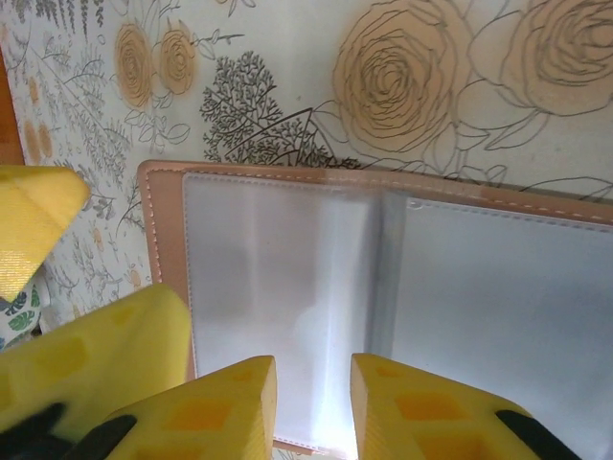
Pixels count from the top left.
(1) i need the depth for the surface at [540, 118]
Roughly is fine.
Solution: 8 centimetres
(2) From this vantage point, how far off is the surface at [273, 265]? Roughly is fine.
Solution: 12 centimetres
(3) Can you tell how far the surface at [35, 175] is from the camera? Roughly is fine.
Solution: 15 centimetres
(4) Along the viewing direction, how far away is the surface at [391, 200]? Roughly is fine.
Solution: 10 centimetres
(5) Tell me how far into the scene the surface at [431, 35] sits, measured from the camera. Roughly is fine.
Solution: 9 centimetres
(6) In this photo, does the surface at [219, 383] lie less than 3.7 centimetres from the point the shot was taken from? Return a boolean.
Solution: false
